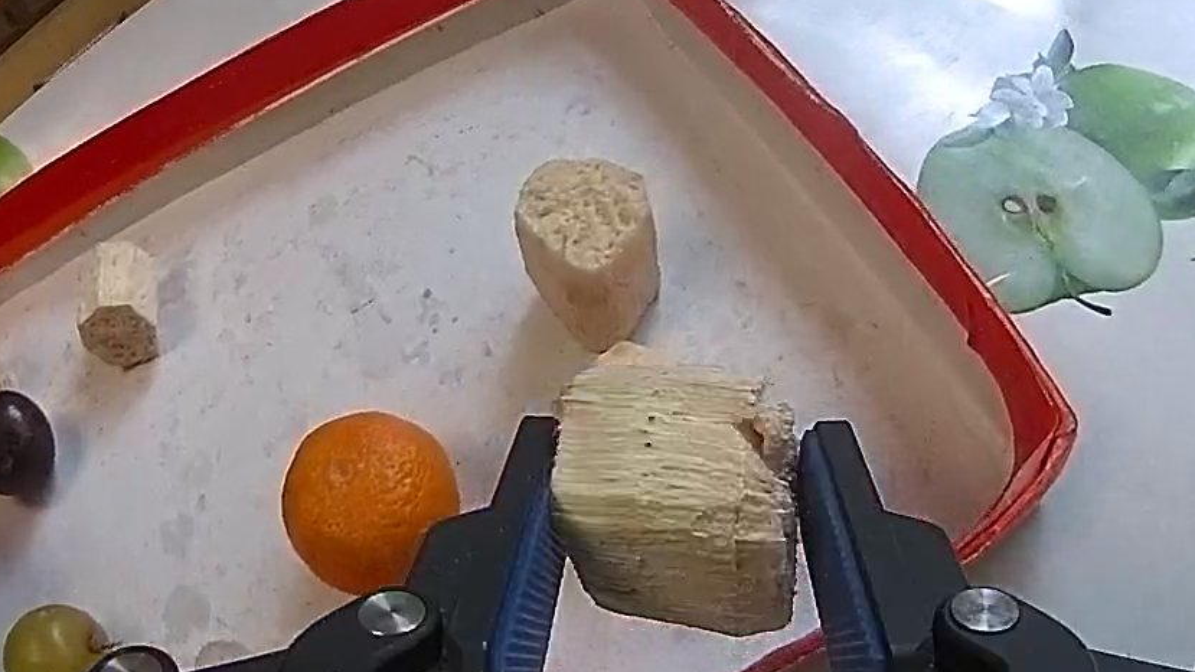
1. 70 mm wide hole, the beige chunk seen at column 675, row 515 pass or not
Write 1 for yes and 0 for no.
1
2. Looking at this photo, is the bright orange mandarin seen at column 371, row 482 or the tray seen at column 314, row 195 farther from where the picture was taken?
the tray
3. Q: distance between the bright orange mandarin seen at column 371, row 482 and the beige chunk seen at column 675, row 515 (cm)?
7.3 cm
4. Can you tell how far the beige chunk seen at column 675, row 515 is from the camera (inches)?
3.9 in
